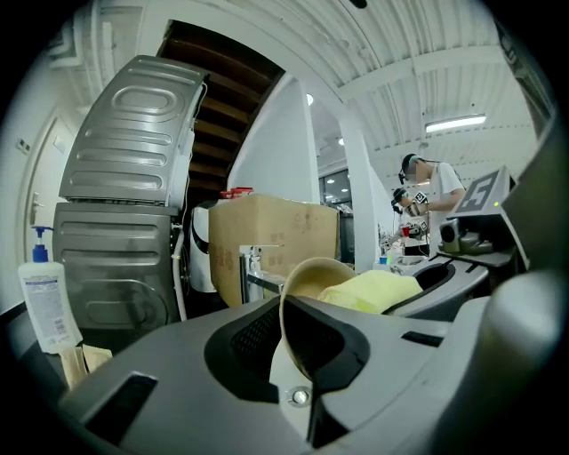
distance camera the bowl seen at [311, 277]
Use mm.
The camera is separated from the bowl seen at [311, 277] by 142 millimeters.

hey which is further back, the spot at pixel [194, 262] or the spot at pixel [173, 193]
In this photo, of the spot at pixel [194, 262] and the spot at pixel [173, 193], the more distant one is the spot at pixel [194, 262].

Find how much deeper the spot at pixel [347, 178] is than the spot at pixel [235, 117] in this image. Use mm.
Behind the spot at pixel [235, 117], at a greater camera distance, sits the spot at pixel [347, 178], by 2818 millimeters.

Need depth of the spot at pixel [312, 211] from the camera. Use mm.
In camera coordinates, the spot at pixel [312, 211] has a depth of 543 millimeters.

distance from camera to the spot at pixel [295, 243]? Use mm.
The spot at pixel [295, 243] is at a depth of 475 millimeters.

